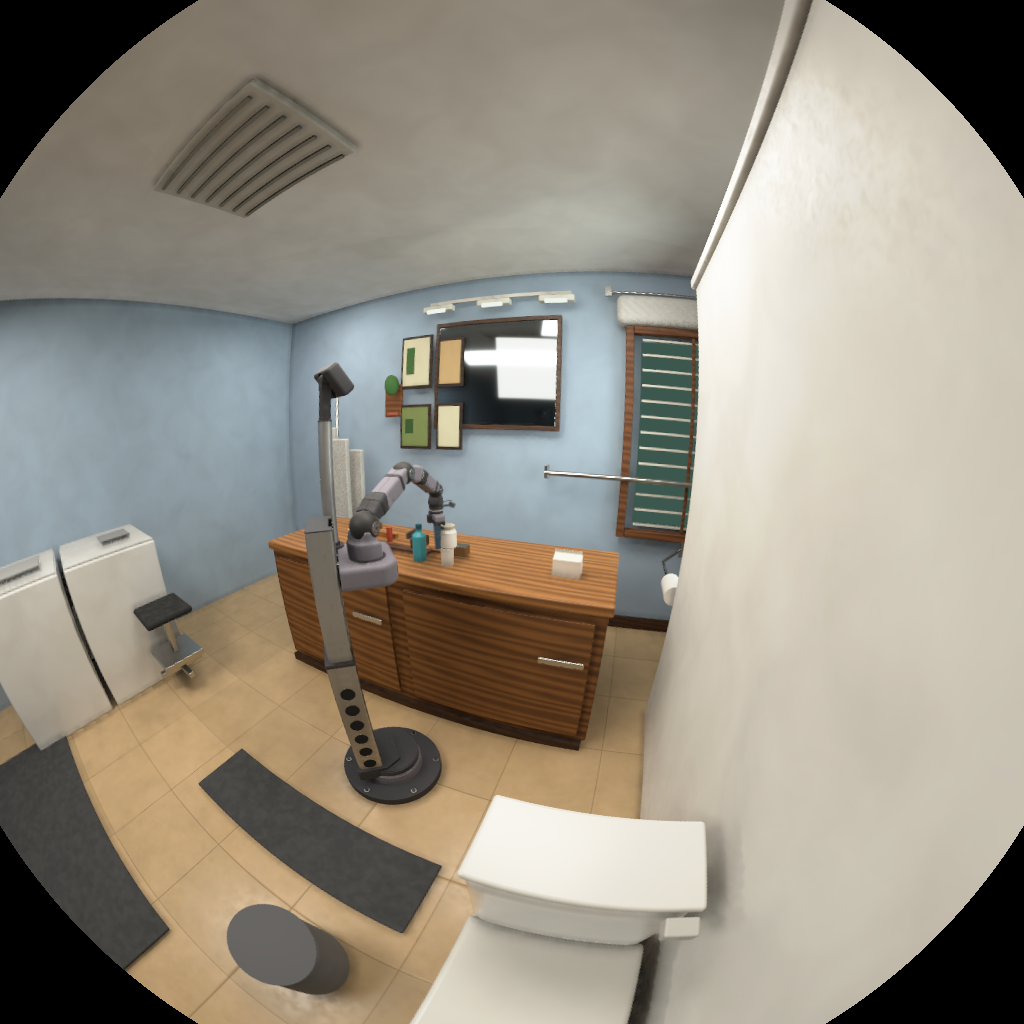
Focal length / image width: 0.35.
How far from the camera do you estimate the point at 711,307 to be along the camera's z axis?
41.90 inches

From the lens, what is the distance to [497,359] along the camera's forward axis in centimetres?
254.5

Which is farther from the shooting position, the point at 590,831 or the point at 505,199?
the point at 505,199

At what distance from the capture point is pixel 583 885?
348 mm

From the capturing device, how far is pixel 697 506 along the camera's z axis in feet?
4.435

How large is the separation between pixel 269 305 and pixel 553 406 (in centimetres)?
282.1

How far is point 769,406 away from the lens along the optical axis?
637 millimetres

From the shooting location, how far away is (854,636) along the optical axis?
0.948ft

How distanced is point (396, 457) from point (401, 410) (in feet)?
1.455

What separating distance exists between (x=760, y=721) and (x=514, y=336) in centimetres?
264.5

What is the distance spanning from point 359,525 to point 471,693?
3.564 ft

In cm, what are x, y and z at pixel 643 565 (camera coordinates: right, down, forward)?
(100.8, 41.0, 263.2)

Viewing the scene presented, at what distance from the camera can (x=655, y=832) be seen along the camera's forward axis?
435mm

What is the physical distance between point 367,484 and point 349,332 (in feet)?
4.959

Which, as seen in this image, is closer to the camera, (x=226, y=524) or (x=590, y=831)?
(x=590, y=831)

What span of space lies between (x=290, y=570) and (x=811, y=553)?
2.357 metres

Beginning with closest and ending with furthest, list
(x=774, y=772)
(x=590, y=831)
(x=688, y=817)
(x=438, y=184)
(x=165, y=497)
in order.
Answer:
1. (x=774, y=772)
2. (x=590, y=831)
3. (x=688, y=817)
4. (x=438, y=184)
5. (x=165, y=497)

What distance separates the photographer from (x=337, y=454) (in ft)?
9.255

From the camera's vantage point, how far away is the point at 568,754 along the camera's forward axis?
1529 mm

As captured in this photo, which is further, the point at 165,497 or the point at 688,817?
the point at 165,497

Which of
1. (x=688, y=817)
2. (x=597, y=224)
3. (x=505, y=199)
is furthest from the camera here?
(x=597, y=224)

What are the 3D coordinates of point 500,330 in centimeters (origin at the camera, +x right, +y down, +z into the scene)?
(-8.6, -136.3, 248.7)

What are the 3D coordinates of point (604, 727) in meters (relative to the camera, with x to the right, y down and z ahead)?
(0.510, 1.187, 1.707)
